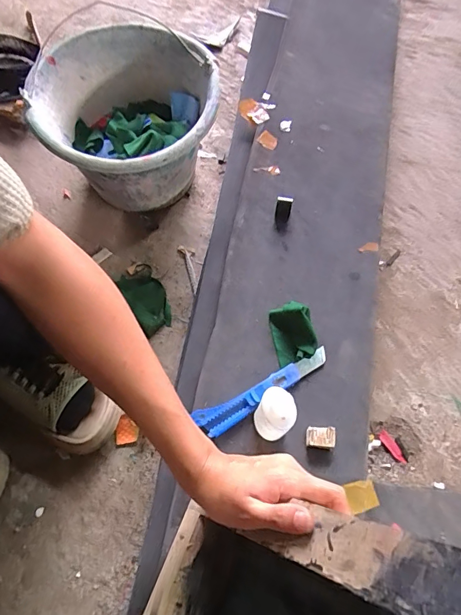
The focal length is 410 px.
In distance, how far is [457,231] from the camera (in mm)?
624

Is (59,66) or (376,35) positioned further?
(376,35)

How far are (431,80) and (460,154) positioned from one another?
190 millimetres

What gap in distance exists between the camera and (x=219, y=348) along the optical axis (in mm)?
478

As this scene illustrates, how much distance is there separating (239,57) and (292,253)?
45.5 cm

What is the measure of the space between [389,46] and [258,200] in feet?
1.451

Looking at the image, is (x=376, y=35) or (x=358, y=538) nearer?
(x=358, y=538)

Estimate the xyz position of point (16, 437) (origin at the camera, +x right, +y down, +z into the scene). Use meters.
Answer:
(-0.257, 0.155, 0.488)

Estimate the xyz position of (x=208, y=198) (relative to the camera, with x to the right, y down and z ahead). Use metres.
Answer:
(-0.035, -0.171, 0.636)

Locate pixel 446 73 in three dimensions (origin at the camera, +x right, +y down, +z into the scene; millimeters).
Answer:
(414, -448, 780)

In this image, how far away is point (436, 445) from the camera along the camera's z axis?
49.4 cm

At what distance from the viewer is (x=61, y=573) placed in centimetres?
42.8

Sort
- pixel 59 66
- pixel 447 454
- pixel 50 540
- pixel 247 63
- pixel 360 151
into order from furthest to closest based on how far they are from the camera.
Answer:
pixel 247 63 > pixel 360 151 > pixel 59 66 > pixel 447 454 > pixel 50 540

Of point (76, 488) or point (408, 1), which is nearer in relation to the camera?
point (76, 488)

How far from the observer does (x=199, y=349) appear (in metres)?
0.488

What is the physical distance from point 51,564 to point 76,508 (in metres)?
0.056

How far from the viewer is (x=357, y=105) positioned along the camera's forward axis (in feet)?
2.134

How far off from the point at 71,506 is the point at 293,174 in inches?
20.19

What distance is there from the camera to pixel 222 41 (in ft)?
2.530

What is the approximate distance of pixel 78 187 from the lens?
2.124ft

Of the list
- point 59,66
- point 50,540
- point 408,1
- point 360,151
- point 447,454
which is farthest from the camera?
point 408,1

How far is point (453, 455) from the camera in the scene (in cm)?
49.0

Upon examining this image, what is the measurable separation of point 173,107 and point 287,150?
181mm
